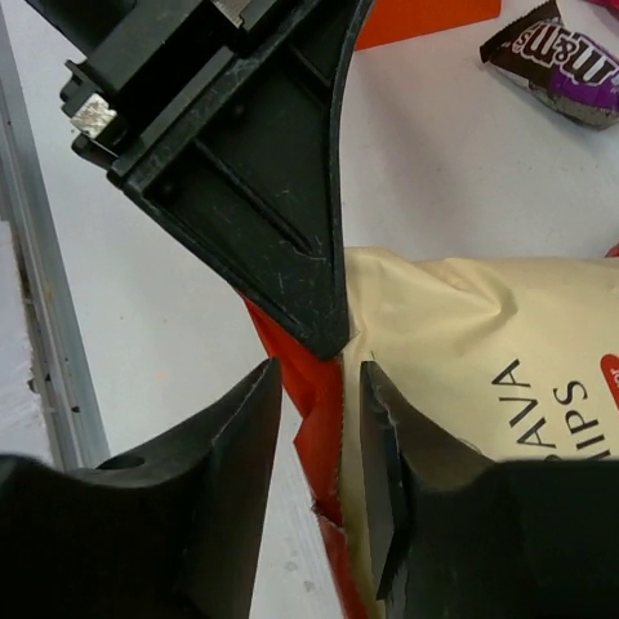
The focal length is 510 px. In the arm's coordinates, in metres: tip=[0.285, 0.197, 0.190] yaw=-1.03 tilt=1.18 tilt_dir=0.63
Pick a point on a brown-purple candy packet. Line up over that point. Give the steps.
Brown-purple candy packet: pixel (573, 66)
Spot straight below the gripper: (335, 384)
Offset right in the image ≈ 0.120 m
Offset up in the image ≈ 0.203 m
Image right, in the arm's axes = (cos(yaw), sin(yaw)) = (cos(-1.03), sin(-1.03)) = (0.515, -0.857)
Image up, in the arm's axes = (-sin(yaw), cos(yaw)) = (0.857, 0.515)
Move = offset right × image right + offset up × image up = 0.120 × (0.515, -0.857) + 0.203 × (0.857, 0.515) = (0.236, 0.002) m
Goal = tip + move = (0.285, 0.197) + (0.236, 0.002) = (0.521, 0.199) m
Length of the move = √(0.236² + 0.002²) = 0.236 m
Lined up to begin with (within 0.02 m)? 0.236 ≥ 0.02, so no
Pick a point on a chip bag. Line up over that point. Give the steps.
Chip bag: pixel (534, 350)
Spot straight below the gripper: (335, 384)
Offset right in the image ≈ 0.064 m
Offset up in the image ≈ 0.009 m
Image right, in the arm's axes = (cos(yaw), sin(yaw)) = (cos(-1.03), sin(-1.03)) = (0.515, -0.857)
Image up, in the arm's axes = (-sin(yaw), cos(yaw)) = (0.857, 0.515)
Move = offset right × image right + offset up × image up = 0.064 × (0.515, -0.857) + 0.009 × (0.857, 0.515) = (0.041, -0.050) m
Goal = tip + move = (0.285, 0.197) + (0.041, -0.050) = (0.326, 0.147) m
Length of the move = √(0.041² + (-0.050)²) = 0.065 m
Lined up to begin with (within 0.02 m)? 0.065 ≥ 0.02, so no
